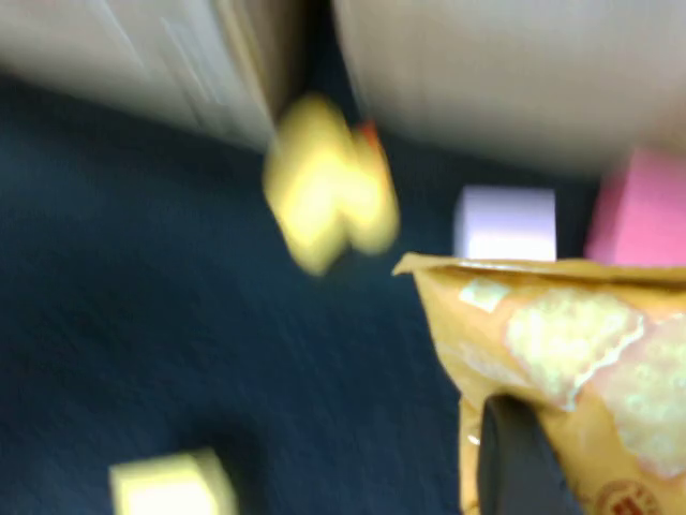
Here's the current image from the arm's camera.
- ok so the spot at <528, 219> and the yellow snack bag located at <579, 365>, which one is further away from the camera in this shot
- the spot at <528, 219>
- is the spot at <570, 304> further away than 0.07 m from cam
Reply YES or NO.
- YES
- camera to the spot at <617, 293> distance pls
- 9.9 cm
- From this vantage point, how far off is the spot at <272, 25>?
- 36.2 cm
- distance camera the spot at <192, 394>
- 32.9 cm
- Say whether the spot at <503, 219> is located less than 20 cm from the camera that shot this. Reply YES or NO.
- NO
